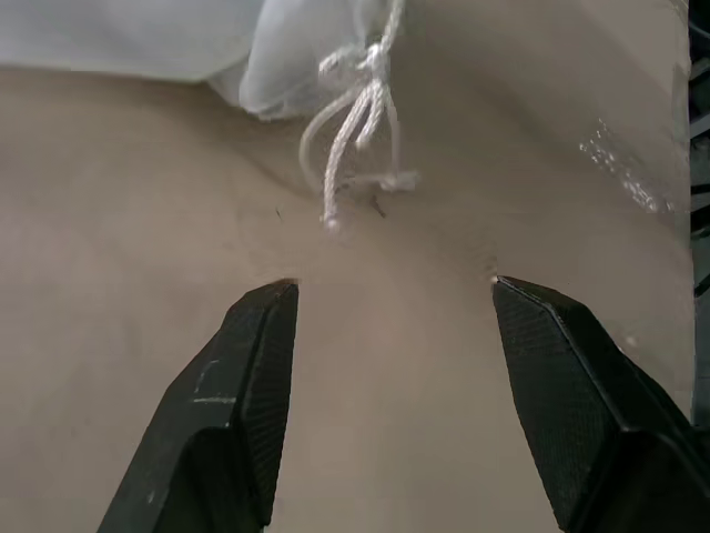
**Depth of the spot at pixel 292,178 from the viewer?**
Approximately 15.2cm

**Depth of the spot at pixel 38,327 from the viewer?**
Approximately 10.4cm

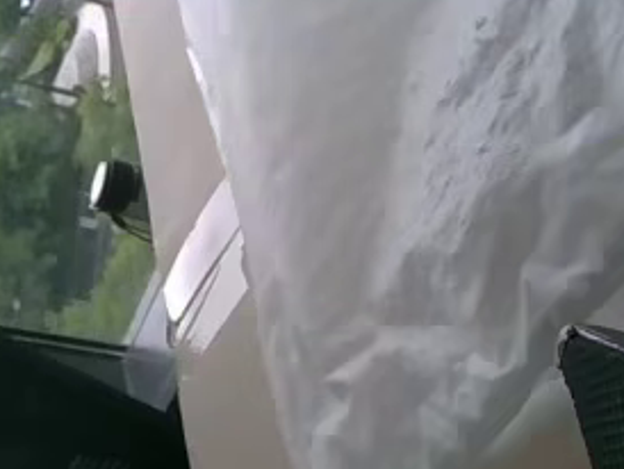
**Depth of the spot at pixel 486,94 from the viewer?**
Approximately 19.7cm

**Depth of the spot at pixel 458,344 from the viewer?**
Approximately 18.4cm

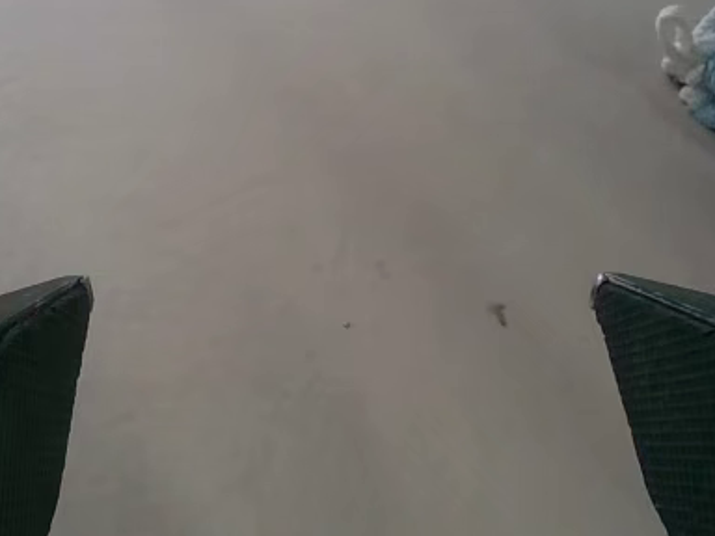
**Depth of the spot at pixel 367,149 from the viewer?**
Approximately 25.2cm

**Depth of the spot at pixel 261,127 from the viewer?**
Approximately 24.1cm

